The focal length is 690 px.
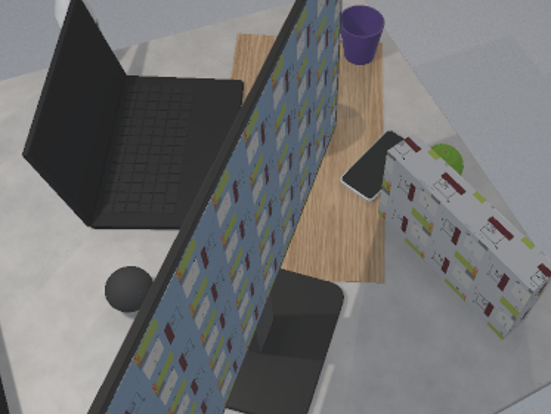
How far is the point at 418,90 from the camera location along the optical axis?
1274 mm

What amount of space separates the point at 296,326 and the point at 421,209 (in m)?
0.253

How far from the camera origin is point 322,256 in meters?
1.100

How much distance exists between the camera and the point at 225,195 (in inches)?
23.51

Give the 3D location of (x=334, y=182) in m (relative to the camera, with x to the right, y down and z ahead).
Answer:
(0.100, -0.041, 1.172)

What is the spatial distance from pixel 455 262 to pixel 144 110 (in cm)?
60.7

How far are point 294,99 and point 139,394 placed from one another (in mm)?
346

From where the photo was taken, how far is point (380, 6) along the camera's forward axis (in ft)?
8.762

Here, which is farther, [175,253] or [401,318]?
[401,318]

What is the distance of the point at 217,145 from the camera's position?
3.962 feet

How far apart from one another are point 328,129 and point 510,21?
1938 millimetres

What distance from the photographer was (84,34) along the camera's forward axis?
115.5 cm

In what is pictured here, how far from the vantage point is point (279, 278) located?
1.073 metres

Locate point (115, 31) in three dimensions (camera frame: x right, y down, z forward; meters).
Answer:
(-0.566, -0.636, 2.627)

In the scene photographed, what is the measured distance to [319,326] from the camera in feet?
3.378

